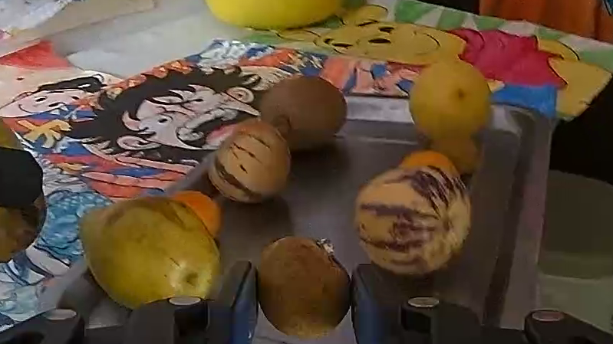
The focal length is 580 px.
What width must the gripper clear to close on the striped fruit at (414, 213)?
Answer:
51 millimetres
